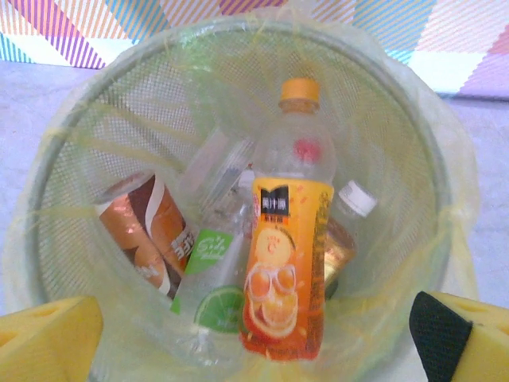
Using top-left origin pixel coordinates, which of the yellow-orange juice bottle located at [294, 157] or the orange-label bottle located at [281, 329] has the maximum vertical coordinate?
The orange-label bottle
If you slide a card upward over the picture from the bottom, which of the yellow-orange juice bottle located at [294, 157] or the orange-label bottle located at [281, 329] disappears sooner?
The orange-label bottle
